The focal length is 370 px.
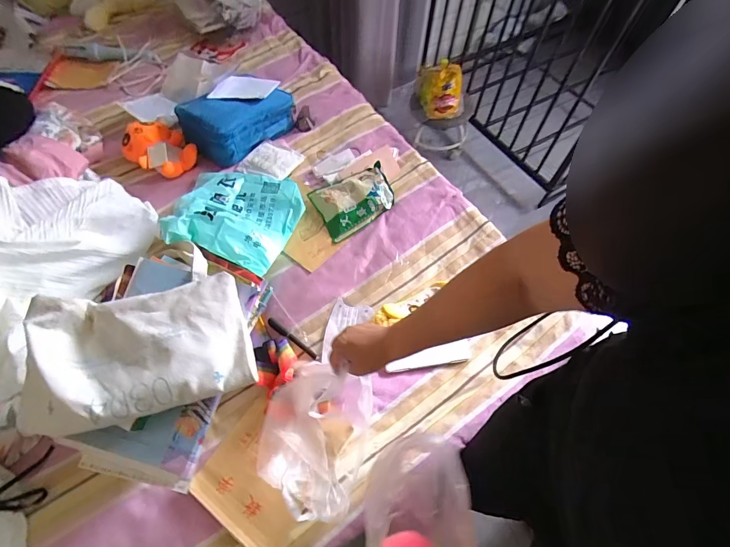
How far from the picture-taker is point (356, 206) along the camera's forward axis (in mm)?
912

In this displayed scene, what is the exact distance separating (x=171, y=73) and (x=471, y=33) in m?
1.411

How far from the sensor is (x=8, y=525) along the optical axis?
1.886 feet

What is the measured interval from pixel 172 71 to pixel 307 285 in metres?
0.869

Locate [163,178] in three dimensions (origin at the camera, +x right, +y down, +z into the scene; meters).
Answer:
(-0.543, -0.255, 0.999)

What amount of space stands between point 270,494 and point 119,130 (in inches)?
45.31

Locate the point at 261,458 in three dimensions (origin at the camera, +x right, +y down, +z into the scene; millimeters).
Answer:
(-170, 303, 594)

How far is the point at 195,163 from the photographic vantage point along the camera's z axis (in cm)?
102.2

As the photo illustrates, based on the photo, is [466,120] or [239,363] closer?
[239,363]

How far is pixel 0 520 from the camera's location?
57.0 centimetres

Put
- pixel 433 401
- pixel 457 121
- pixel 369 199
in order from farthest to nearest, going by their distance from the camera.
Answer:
pixel 457 121, pixel 369 199, pixel 433 401

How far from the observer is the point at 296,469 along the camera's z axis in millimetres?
552

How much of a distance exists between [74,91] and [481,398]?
1511 mm

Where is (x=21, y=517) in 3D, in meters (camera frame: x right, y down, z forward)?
(-0.569, 0.405, 0.589)

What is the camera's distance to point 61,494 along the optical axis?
2.006 ft

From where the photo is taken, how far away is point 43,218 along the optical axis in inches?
31.11

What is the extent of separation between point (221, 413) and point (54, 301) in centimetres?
33.4

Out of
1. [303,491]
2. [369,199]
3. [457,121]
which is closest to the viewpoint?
[303,491]

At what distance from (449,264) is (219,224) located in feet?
1.710

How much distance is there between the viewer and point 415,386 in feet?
2.395

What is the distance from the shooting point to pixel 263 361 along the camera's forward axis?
720 mm

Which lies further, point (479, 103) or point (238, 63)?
point (479, 103)

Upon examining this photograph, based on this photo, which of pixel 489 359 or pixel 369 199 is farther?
pixel 369 199
